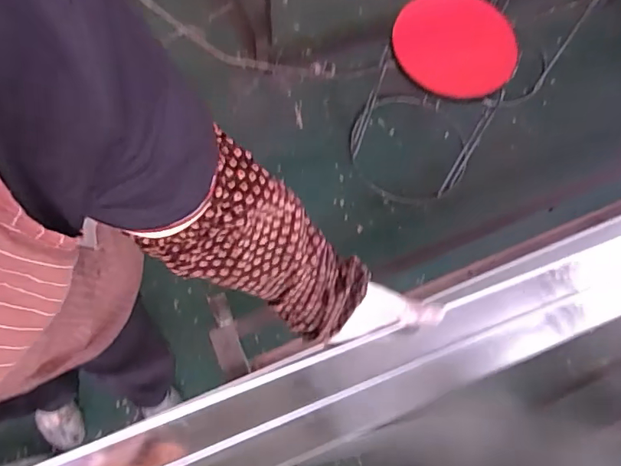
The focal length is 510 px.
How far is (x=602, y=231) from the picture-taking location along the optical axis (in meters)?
0.870

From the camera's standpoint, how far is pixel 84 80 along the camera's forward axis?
178 millimetres

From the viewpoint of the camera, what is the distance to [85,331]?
0.564 meters

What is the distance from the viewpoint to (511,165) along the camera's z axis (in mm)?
1627

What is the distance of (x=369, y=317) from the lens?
59.0cm

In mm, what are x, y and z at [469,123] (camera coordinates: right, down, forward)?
(476, -313, 1558)

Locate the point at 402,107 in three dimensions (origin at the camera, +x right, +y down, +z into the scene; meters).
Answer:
(0.284, -0.371, 1.613)

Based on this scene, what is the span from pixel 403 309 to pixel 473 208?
94.3cm

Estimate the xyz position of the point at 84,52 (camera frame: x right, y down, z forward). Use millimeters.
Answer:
(-74, -57, 175)

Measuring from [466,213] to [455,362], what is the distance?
0.872 meters

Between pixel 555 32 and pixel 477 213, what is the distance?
78.6 cm

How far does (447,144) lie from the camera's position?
61.59 inches

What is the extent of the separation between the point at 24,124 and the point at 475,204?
139.0cm

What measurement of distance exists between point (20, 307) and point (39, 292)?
0.047ft

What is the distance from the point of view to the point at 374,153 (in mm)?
1551

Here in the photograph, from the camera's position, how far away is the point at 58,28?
0.538ft

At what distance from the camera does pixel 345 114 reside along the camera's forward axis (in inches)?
62.19
